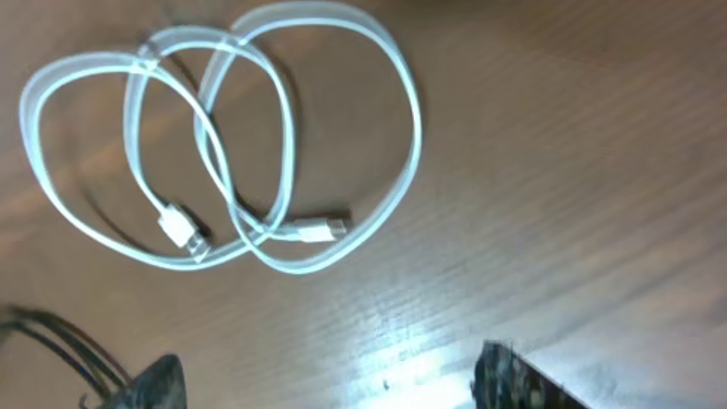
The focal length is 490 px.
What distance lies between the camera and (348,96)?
0.220 meters

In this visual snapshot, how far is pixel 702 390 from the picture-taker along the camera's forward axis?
20.8cm

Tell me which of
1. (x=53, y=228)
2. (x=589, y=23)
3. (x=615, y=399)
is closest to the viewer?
(x=589, y=23)

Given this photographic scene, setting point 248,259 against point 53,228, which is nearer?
point 248,259

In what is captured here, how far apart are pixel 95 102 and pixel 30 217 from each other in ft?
0.278

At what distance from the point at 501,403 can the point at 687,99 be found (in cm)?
16.0

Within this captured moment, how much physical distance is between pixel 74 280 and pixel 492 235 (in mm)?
233

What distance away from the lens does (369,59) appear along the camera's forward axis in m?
0.215

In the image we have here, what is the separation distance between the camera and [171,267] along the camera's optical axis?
0.829 ft

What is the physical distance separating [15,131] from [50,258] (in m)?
0.076

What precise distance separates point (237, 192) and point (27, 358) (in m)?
0.190

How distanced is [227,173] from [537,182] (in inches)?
5.60

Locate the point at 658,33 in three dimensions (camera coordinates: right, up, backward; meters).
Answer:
(0.109, 0.063, -0.192)

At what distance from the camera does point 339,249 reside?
0.232 m

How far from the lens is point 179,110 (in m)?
0.238

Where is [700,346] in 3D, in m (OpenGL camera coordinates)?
(0.136, -0.058, -0.206)

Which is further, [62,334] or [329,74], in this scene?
[62,334]

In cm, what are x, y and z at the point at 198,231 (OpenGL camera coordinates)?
(-8.6, -1.4, -24.5)

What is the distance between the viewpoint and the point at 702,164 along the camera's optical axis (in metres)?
0.196

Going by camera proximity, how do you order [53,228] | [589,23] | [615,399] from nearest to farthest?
[589,23], [615,399], [53,228]

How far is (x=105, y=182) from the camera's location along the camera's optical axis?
0.254 m

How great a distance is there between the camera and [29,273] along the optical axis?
0.904ft

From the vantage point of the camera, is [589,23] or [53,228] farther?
[53,228]
